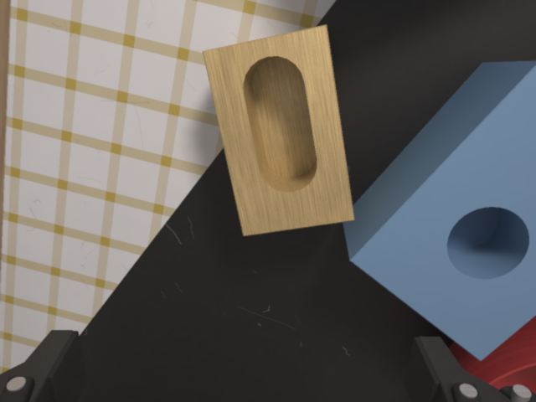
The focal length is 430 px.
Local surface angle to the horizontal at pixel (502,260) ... 90°
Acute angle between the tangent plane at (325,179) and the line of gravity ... 90°
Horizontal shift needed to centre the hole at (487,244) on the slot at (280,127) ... 0.105 m
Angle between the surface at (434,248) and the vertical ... 90°
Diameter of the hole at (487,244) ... 0.035 m
